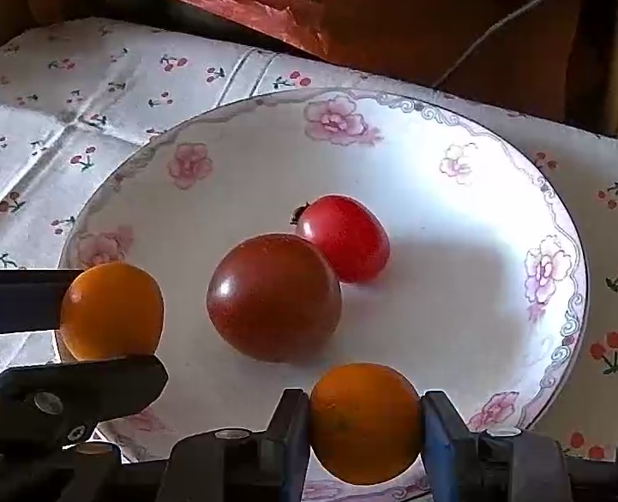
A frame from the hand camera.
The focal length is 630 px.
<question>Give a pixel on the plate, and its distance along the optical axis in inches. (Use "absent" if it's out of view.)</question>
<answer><542, 194>, 8.7 inches</answer>
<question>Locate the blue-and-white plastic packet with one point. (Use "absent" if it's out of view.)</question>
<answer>absent</answer>
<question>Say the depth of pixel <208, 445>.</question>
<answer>3.9 inches</answer>
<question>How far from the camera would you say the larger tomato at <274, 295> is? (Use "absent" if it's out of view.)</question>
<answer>7.6 inches</answer>
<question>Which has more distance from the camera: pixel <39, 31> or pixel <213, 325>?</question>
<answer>pixel <39, 31></answer>
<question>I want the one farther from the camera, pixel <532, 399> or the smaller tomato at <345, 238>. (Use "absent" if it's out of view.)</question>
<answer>the smaller tomato at <345, 238></answer>
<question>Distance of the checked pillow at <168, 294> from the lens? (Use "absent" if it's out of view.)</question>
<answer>absent</answer>
